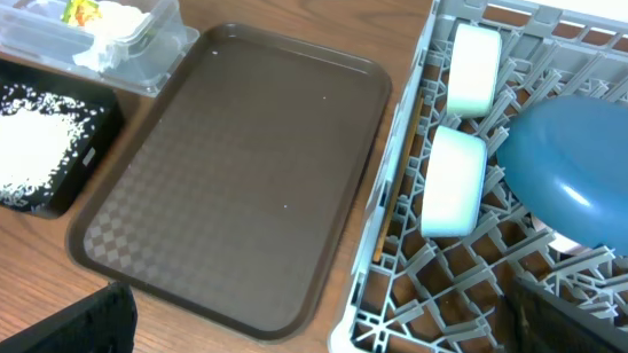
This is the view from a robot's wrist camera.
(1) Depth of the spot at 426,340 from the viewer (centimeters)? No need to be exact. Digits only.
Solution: 39
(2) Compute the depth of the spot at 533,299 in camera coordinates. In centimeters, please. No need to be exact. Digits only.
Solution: 8
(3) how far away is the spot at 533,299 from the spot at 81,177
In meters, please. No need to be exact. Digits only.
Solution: 0.49
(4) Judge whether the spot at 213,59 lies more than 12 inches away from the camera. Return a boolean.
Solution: True
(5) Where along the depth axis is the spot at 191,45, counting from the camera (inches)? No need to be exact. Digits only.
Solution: 22
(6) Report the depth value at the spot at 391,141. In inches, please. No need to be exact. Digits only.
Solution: 18
